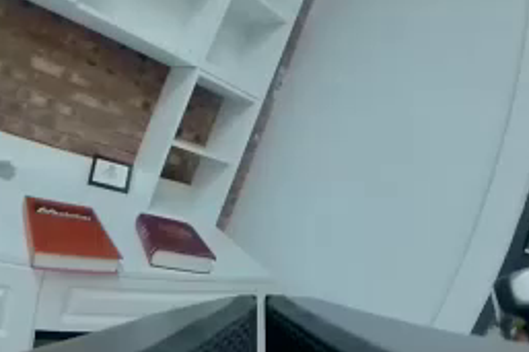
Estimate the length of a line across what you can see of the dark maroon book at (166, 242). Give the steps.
Real size ≈ 17.7 cm
Edge pixels: (139, 238), (211, 250)
Size in pixels = √((211 − 139)² + (250 − 238)²) = 73 px
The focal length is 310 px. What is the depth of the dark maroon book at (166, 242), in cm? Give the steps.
Distance = focal length × real size ÷ size in pixels = 310 × 17.7 ÷ 73 = 75.2 cm
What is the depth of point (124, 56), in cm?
110.3
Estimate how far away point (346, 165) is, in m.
1.20
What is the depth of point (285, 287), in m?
1.23
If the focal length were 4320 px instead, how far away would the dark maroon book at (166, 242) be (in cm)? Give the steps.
Distance = focal length × real size ÷ size in pixels = 4320 × 17.7 ÷ 73 = 1047.5 cm
